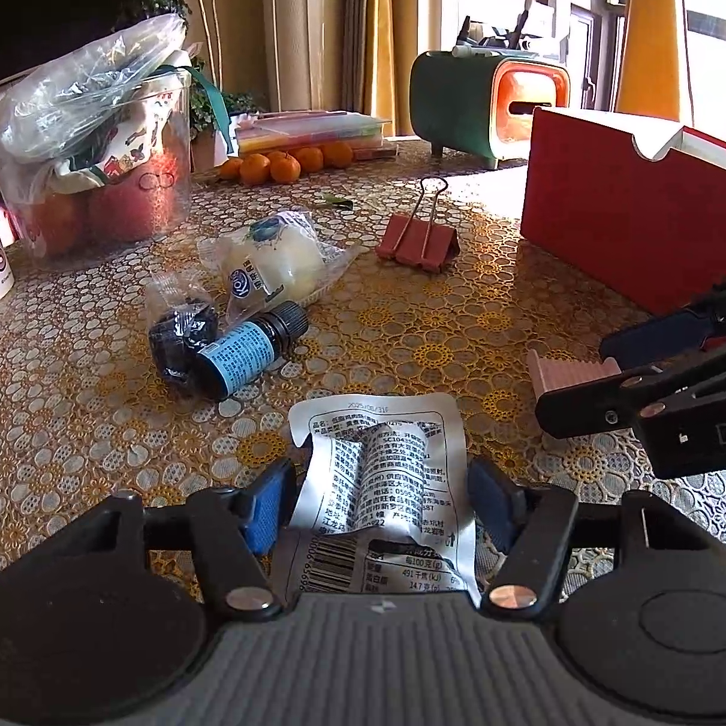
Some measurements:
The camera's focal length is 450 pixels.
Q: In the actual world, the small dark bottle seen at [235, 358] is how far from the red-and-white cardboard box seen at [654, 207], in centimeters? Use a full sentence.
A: The small dark bottle seen at [235, 358] and the red-and-white cardboard box seen at [654, 207] sit about 25.7 centimeters from each other.
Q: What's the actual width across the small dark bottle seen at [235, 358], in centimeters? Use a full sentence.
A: The width across the small dark bottle seen at [235, 358] works out to 2.4 centimeters.
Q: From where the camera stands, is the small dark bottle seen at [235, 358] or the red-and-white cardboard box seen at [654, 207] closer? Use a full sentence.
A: When the small dark bottle seen at [235, 358] and the red-and-white cardboard box seen at [654, 207] are compared by distance to the camera, the closer is the small dark bottle.
